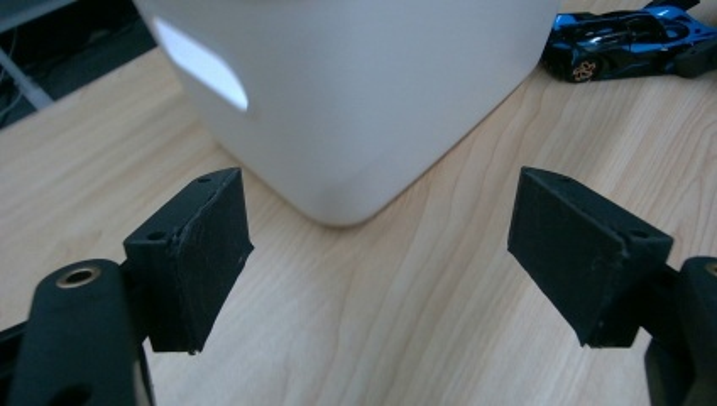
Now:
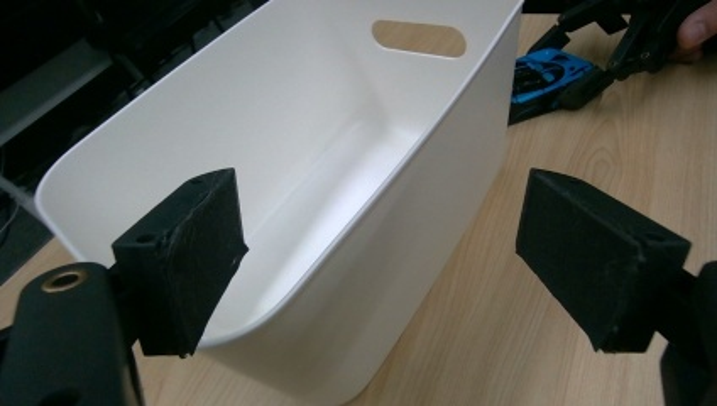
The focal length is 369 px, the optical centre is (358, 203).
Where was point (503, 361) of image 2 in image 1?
hidden
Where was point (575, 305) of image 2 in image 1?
on the gripper
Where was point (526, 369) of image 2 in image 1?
hidden
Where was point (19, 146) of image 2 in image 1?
[32, 33]
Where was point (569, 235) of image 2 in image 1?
on the gripper
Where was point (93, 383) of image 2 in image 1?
on the gripper
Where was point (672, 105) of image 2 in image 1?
out of view
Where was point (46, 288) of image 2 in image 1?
on the gripper
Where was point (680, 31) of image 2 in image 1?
out of view
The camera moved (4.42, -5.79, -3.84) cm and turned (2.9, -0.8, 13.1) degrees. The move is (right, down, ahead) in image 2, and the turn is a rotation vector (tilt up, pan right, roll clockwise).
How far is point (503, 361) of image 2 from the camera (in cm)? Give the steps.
Match in image 1: hidden, so can't triangulate
Depth ≈ 22.4 cm
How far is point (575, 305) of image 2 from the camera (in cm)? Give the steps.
Match in image 1: it moves with the camera, so can't triangulate
Depth ≈ 8.1 cm
